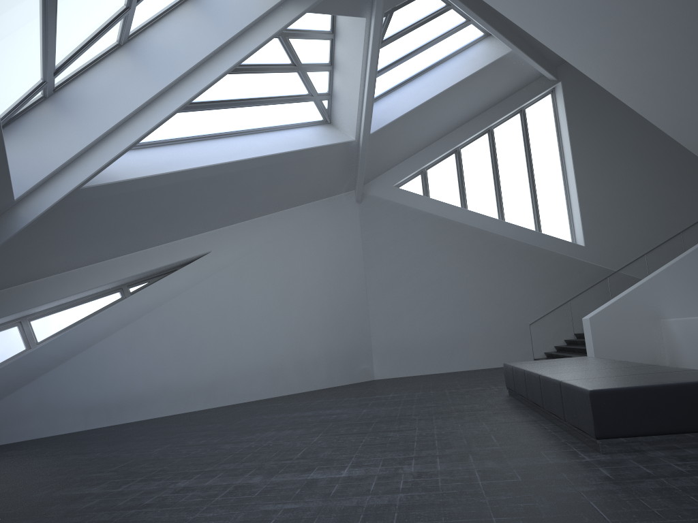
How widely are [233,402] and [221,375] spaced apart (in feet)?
2.36

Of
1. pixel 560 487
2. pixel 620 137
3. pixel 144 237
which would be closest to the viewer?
pixel 560 487

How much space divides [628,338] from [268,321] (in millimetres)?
8432

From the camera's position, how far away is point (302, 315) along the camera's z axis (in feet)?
54.2

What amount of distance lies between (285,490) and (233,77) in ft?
35.8

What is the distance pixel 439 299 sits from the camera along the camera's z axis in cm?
1928

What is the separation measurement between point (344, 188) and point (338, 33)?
483 cm

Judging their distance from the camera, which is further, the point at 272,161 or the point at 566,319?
the point at 566,319

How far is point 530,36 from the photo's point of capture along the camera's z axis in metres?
19.0

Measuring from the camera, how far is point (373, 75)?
15.6 metres

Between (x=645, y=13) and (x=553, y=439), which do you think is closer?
(x=553, y=439)

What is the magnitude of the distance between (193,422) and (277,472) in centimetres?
566

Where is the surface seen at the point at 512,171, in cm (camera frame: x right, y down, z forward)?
(567, -314, 2099)

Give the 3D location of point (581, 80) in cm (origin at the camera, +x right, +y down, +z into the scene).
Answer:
(816, -639, 2125)

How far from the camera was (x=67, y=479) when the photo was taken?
6508 mm

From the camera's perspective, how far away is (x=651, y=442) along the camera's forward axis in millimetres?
5353

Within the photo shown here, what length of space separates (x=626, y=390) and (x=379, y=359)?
13.5 metres

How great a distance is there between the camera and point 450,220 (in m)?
19.7

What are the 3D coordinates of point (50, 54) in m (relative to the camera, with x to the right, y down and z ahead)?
(-4.37, -3.03, 8.85)

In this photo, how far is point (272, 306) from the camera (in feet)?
51.4

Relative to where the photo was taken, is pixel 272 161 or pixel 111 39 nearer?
pixel 111 39

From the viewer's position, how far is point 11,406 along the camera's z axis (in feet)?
34.2

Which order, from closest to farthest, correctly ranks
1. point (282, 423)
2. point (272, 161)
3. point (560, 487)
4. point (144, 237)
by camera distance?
point (560, 487)
point (282, 423)
point (144, 237)
point (272, 161)
